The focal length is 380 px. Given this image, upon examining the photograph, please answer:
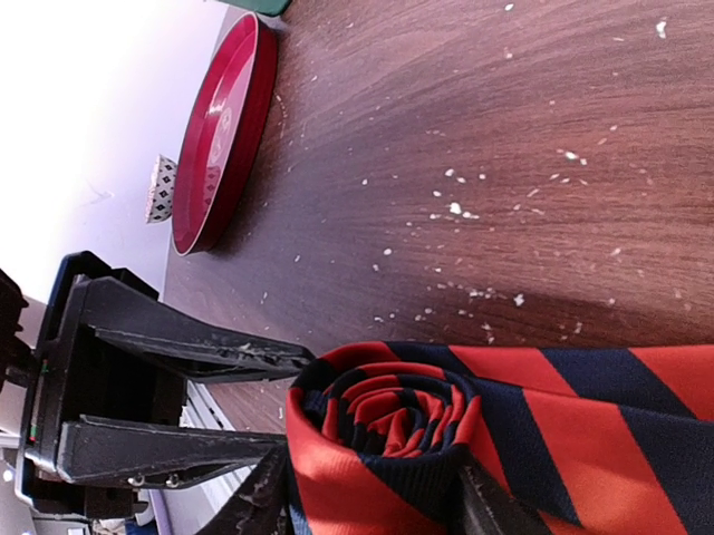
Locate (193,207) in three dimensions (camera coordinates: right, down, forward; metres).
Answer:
(-0.234, -0.079, 0.488)

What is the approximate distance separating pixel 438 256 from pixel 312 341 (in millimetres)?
99

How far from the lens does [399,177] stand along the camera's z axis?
0.169 metres

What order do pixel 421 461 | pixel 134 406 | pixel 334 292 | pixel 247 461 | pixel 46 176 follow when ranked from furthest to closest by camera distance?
pixel 46 176 > pixel 334 292 > pixel 134 406 > pixel 247 461 > pixel 421 461

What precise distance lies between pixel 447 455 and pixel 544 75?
125 millimetres

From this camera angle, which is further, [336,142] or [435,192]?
[336,142]

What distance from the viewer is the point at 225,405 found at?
1.041 feet

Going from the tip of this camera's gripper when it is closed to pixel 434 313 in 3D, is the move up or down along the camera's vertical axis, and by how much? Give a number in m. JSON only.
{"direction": "up", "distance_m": 0.036}

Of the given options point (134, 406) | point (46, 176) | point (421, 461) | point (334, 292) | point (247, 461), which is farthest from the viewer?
point (46, 176)

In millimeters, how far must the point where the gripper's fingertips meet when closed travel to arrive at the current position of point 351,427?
13

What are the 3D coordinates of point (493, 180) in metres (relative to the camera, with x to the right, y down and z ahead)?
(0.047, -0.030, 0.129)

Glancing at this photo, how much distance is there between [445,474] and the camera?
72mm

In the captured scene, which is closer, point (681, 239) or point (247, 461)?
point (681, 239)

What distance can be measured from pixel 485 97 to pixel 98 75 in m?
0.756

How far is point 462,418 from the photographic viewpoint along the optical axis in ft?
0.301

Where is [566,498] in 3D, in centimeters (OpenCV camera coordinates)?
(5.2, 6.0, 7.5)

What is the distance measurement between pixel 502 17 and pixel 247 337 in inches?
6.23

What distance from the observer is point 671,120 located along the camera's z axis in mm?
78

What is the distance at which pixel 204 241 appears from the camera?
35.6cm

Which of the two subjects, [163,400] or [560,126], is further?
[163,400]

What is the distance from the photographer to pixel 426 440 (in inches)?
3.48

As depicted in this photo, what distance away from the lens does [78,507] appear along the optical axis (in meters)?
0.089

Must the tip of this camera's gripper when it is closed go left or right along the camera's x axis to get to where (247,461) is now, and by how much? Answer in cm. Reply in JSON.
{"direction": "left", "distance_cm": 3.6}

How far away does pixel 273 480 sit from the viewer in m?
0.076

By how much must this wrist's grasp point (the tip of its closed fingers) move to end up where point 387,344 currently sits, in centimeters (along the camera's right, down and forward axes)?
(0.7, -2.8, 3.4)

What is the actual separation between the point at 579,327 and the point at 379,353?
0.065 m

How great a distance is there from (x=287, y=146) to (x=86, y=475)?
0.797ft
